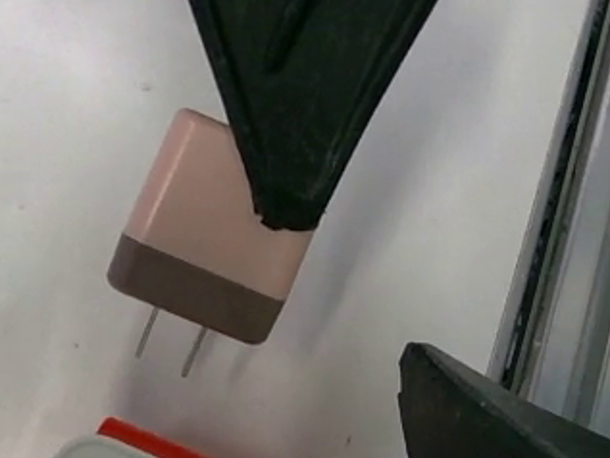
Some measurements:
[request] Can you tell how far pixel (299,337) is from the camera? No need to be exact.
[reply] 237 millimetres
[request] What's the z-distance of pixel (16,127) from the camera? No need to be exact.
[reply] 254 millimetres
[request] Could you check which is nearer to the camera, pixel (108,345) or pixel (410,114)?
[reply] pixel (108,345)
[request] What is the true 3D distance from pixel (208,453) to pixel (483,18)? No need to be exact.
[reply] 184 millimetres
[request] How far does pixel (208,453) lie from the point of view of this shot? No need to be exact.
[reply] 221 millimetres
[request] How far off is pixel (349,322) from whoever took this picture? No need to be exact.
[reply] 241 millimetres
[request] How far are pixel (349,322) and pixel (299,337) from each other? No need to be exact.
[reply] 17 millimetres
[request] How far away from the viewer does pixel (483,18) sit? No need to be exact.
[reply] 288 millimetres
